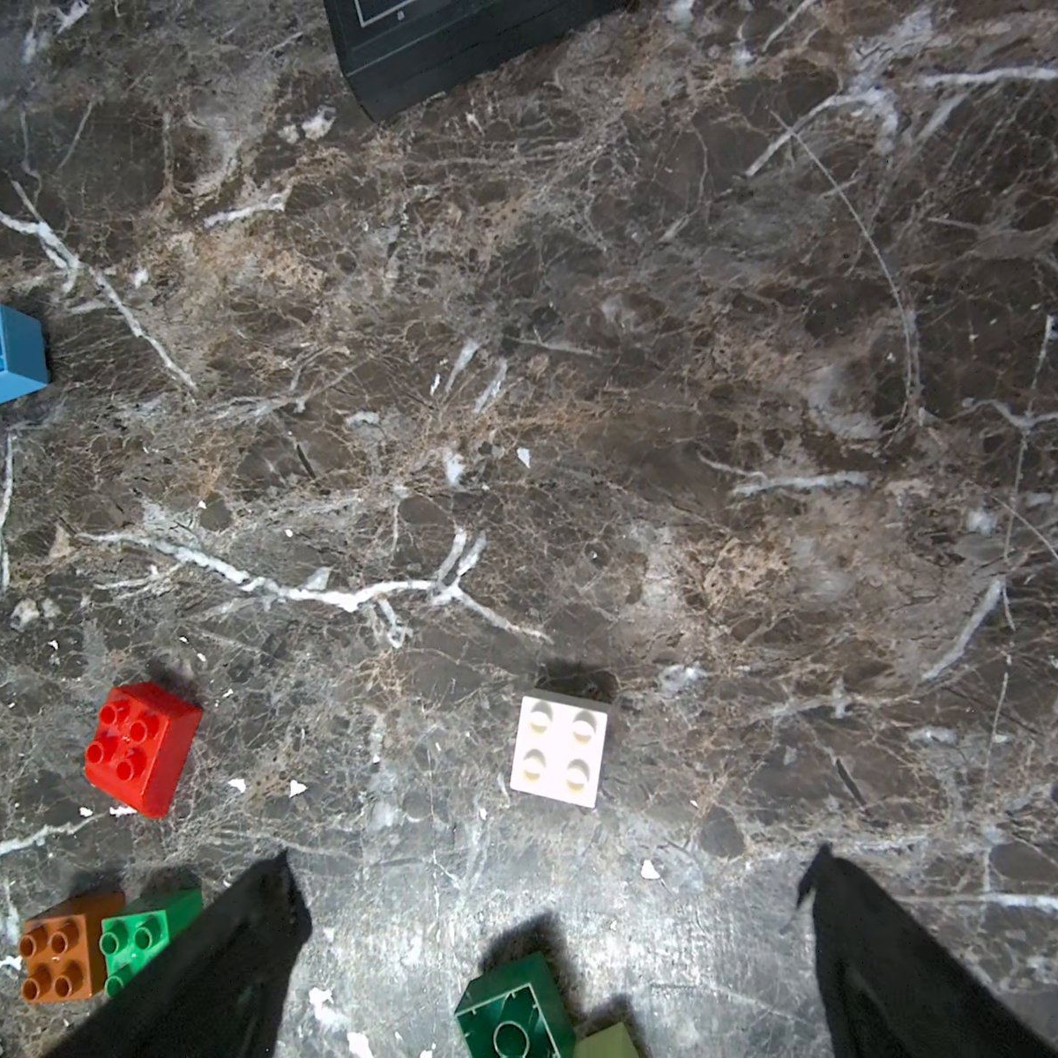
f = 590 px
In the camera image, is the white brick at x=561, y=750 up or down from the dark green brick at x=512, y=1008?
=> Up.
Is the white brick at x=561, y=750 wider than 0.01 m in width? True or false?
=> True.
